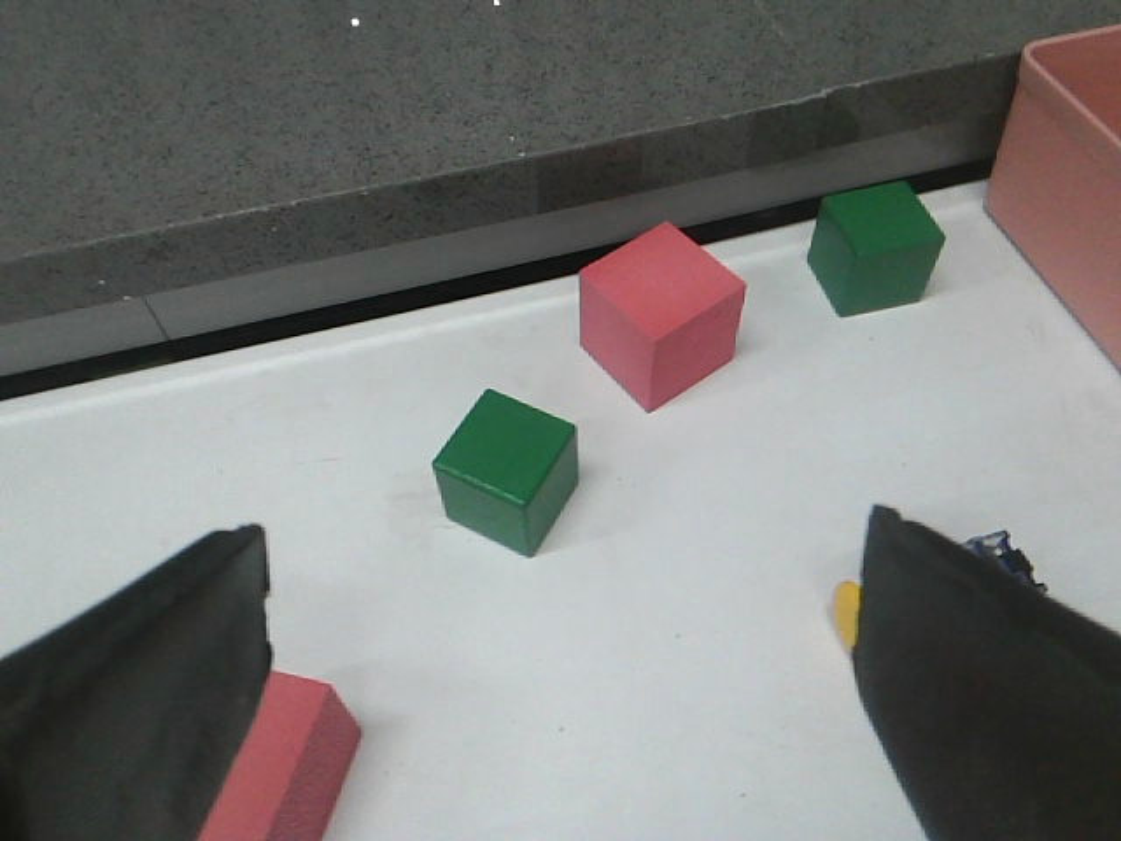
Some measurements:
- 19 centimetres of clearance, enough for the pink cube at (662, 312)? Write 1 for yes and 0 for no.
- 1
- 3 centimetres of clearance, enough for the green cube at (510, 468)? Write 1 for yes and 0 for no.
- 0
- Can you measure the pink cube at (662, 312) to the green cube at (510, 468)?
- Best guess: 10.9 centimetres.
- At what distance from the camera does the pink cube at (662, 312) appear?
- It's about 41.8 centimetres away.
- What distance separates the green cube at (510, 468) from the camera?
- Approximately 37.9 centimetres.
